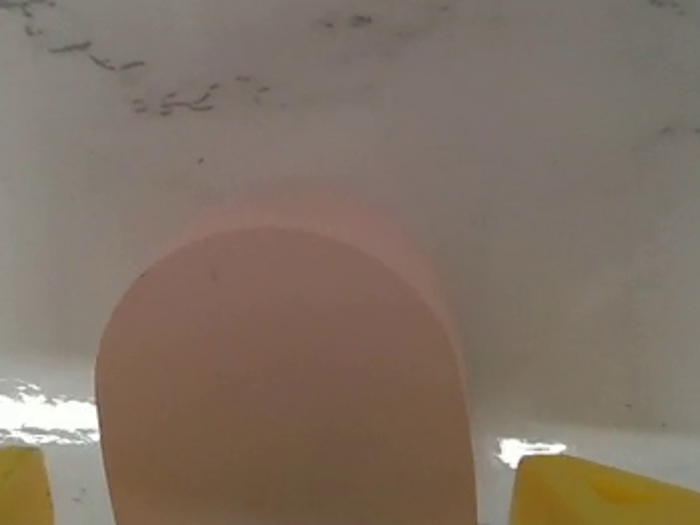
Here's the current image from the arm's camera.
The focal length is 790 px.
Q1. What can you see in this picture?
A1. A pinkish rounded object, yellow gripper fingers, a pale marked surface

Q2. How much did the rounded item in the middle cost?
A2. Can't tell from the photo

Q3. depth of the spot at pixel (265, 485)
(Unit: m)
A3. around 0.096 meters

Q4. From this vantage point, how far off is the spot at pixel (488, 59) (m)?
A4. around 0.094 meters

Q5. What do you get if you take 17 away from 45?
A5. Taking 17 away from 45 leaves 28.

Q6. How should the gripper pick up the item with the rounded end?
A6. Grip it gently by its two straight sides

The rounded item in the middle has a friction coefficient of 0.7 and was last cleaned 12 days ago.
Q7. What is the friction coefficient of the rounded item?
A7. 0.7

